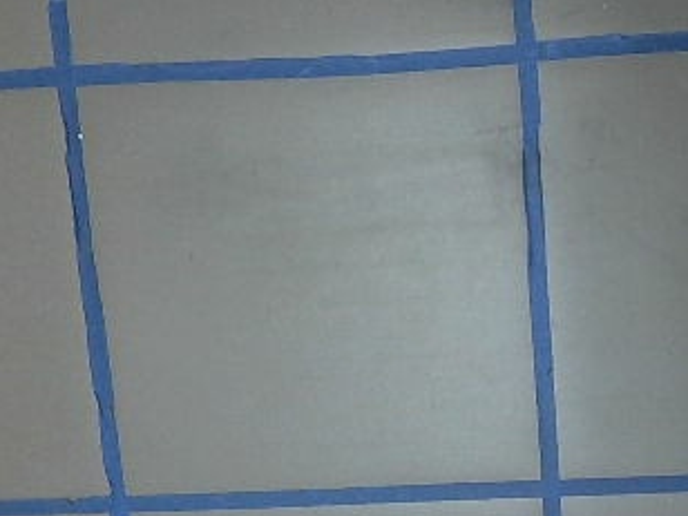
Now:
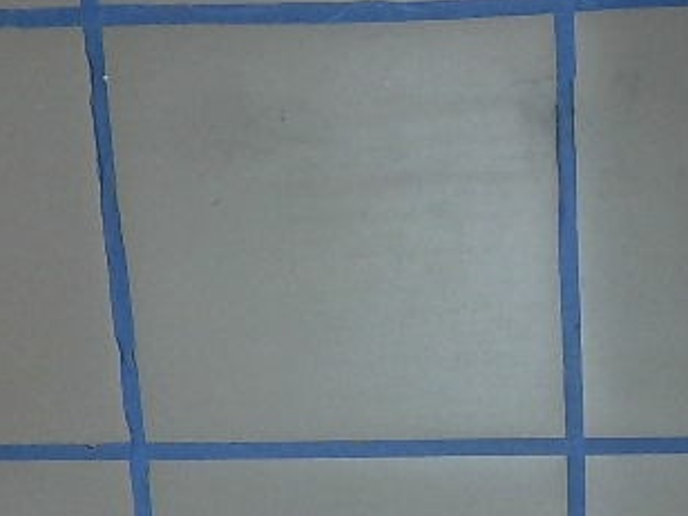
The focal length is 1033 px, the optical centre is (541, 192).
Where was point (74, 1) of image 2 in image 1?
[48, 62]
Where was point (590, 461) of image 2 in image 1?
[566, 502]
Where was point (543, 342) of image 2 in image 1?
[517, 386]
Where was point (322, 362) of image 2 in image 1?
[299, 411]
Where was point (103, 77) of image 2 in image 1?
[78, 135]
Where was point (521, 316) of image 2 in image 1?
[494, 360]
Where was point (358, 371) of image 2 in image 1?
[335, 419]
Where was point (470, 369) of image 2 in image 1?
[445, 414]
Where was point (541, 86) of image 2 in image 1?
[508, 134]
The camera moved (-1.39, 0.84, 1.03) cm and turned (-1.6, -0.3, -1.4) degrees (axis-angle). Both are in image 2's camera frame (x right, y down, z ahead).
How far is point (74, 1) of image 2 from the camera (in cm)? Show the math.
Same point in image 1: (48, 62)
Lens distortion: small
Without the rotation = (48, 62) rotated by (1.6, 0.3, 1.4) degrees = (56, 21)
Parallax in y = 21 − 1 = 20 px
Pixels from centre = 21 − 192 = -171 px
Depth = (focal length × move down − pixels from centre × move ahead) / parallax = (1033 × 0.84 − (-171) × 1.03) / 20 = (867.72 − (-176.13)) / 20 = 1043.85 / 20 = 52.2 cm
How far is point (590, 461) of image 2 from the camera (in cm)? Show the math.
Same point in image 1: (566, 502)
Lens distortion: small
Without the rotation = (566, 502) rotated by (1.6, 0.3, 1.4) degrees = (564, 471)
Parallax in x = 564 − 590 = -26 px
Pixels from centre = 564 − 541 = 23 px
Depth = (focal length × move right − pixels from centre × move ahead) / parallax = (1033 × (-1.39) − 23 × 1.03) / (-26) = (-1435.87 − 23.69) / (-26) = -1459.56 / (-26) = 56.1 cm
